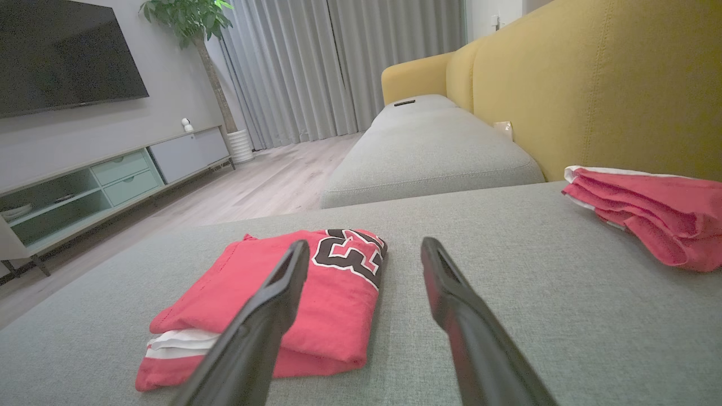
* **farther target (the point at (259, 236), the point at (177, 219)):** the point at (177, 219)
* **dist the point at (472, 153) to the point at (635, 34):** 0.34 m
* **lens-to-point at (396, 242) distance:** 0.33 m
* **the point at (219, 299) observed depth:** 0.24 m
